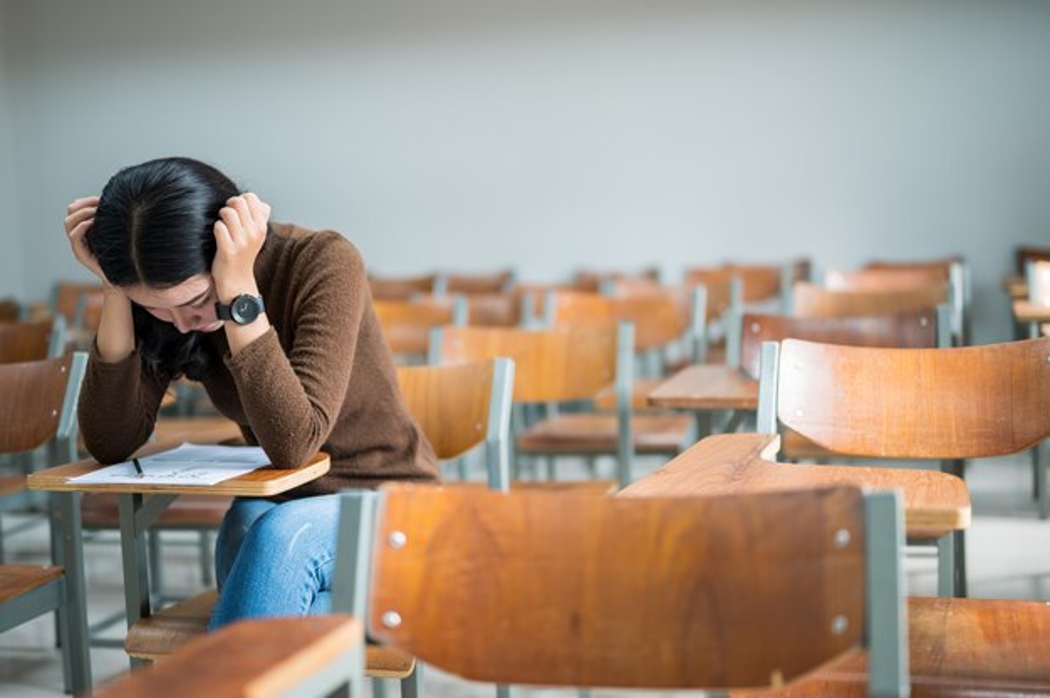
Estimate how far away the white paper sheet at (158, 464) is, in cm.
288.7
